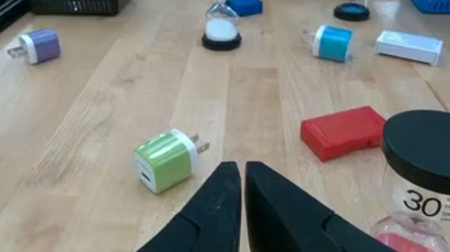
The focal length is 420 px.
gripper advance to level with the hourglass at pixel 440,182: 34 millimetres.
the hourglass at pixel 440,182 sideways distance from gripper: 77 millimetres right.
